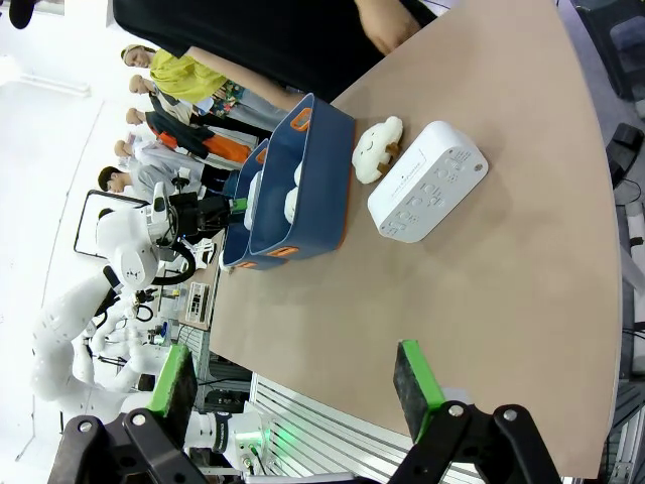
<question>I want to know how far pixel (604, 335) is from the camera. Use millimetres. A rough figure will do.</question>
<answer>Pixel (604, 335) sits about 216 millimetres away.</answer>
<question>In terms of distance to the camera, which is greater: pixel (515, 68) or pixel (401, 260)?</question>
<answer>It's pixel (401, 260).</answer>
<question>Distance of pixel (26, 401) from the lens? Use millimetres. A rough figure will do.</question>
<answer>About 3692 millimetres from the camera.</answer>
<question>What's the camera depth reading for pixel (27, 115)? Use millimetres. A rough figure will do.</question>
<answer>Maybe 4216 millimetres.</answer>
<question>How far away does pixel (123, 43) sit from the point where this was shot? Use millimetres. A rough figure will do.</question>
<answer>4056 millimetres from the camera.</answer>
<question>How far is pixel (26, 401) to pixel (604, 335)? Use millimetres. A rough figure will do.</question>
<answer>I get 6098 millimetres.</answer>
